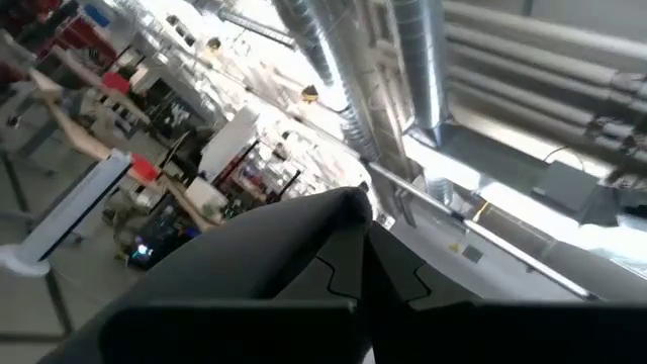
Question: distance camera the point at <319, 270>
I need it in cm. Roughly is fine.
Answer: 7 centimetres

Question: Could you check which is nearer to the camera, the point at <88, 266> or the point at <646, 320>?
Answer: the point at <646, 320>

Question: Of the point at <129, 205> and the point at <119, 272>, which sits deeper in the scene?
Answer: the point at <129, 205>

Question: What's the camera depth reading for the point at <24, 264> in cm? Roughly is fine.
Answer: 203 centimetres

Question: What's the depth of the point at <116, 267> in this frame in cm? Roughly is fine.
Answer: 278 centimetres

